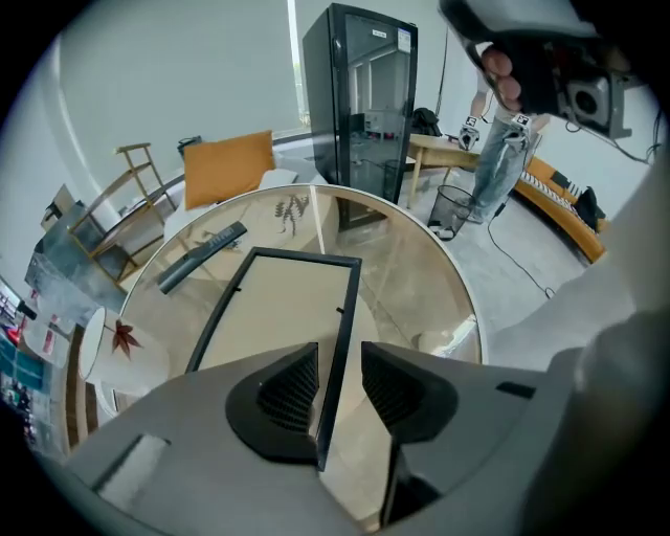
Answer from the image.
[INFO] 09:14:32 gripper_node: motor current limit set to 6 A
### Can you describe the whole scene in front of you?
You are looking down at a round glass-topped table in a bright room, with a black rectangular frame and a dark remote-like object on it. Behind it are an orange cushion, a wooden chair and a tall black cabinet with a glass door. On the right, a person in light blue jeans stands near a dark mesh bin, and a hand is holding a device.

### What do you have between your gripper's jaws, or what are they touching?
One side of the black frame

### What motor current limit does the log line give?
The motor current limit is set to 6 A.

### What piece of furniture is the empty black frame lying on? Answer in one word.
Table

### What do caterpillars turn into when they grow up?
Caterpillars turn into butterflies or moths.

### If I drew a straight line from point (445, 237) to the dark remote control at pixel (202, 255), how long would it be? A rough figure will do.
around 108 cm

